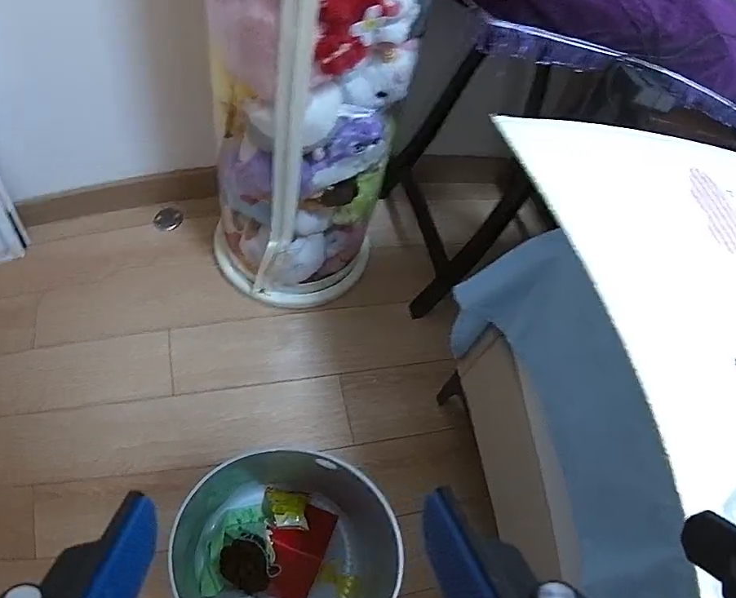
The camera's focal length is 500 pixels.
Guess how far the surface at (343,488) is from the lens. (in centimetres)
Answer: 53.3 centimetres
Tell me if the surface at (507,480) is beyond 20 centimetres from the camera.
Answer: yep
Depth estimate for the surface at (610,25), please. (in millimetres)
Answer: 484 millimetres
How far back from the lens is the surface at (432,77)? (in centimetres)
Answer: 83.6 centimetres
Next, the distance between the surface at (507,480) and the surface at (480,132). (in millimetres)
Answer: 718 millimetres
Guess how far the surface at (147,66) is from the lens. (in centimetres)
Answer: 68.9 centimetres
